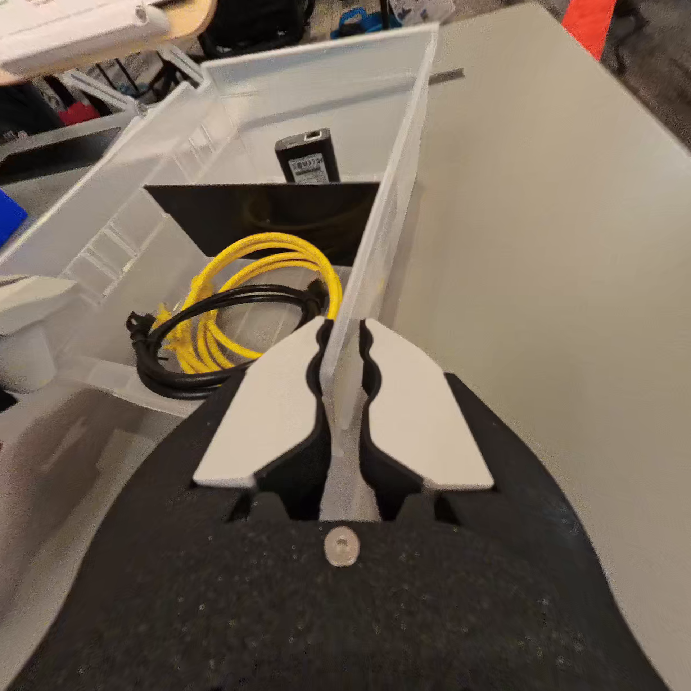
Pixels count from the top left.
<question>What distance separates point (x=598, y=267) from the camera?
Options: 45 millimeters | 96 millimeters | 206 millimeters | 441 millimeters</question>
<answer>206 millimeters</answer>
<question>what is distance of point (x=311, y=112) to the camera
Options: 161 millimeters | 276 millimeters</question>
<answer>276 millimeters</answer>
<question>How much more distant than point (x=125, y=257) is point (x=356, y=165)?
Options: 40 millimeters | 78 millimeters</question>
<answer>78 millimeters</answer>
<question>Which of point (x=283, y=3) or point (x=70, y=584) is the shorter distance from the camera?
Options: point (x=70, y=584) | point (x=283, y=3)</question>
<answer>point (x=70, y=584)</answer>
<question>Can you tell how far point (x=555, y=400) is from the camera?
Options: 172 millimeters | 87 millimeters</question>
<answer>172 millimeters</answer>
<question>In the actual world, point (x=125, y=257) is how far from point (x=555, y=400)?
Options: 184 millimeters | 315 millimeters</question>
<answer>315 millimeters</answer>
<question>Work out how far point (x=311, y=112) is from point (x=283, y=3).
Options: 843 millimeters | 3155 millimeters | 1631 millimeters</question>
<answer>1631 millimeters</answer>
